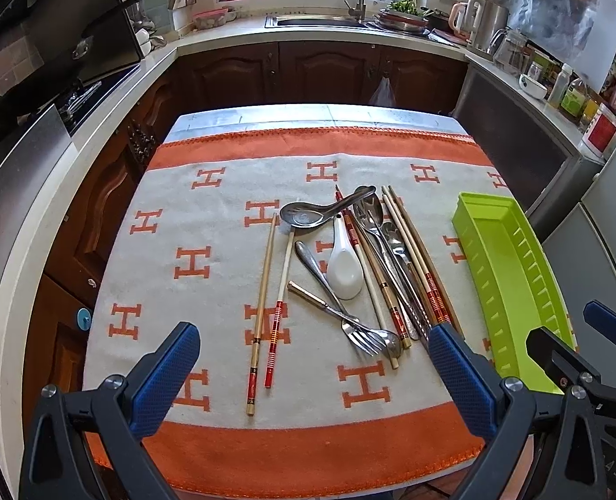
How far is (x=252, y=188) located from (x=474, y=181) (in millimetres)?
378

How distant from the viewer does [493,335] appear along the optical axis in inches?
9.65

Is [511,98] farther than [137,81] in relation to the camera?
Yes

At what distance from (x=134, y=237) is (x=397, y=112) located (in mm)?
573

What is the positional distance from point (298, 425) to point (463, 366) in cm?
19.2

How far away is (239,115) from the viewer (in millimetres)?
505

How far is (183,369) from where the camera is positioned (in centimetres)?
9.3

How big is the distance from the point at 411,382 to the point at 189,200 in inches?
14.34

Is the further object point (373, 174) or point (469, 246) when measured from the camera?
point (373, 174)

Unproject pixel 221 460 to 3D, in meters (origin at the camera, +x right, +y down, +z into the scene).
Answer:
(-0.082, 0.196, 0.187)

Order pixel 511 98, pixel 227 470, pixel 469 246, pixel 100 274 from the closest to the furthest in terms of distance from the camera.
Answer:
1. pixel 227 470
2. pixel 469 246
3. pixel 100 274
4. pixel 511 98

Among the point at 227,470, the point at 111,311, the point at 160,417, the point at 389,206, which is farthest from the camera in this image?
the point at 389,206

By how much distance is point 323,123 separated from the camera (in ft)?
1.593

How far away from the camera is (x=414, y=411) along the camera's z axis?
21.7 cm

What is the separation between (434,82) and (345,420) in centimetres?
114.6

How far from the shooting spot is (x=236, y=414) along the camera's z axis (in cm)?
21.5

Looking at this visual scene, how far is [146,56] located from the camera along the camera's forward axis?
0.616 metres

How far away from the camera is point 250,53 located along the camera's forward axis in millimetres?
717

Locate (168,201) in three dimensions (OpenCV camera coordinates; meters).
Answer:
(-0.208, -0.072, 0.362)

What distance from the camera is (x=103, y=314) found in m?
0.260

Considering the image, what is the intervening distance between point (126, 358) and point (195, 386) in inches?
3.61

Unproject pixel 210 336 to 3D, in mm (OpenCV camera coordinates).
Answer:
(-101, 89, 258)

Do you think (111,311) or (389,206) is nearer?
(111,311)
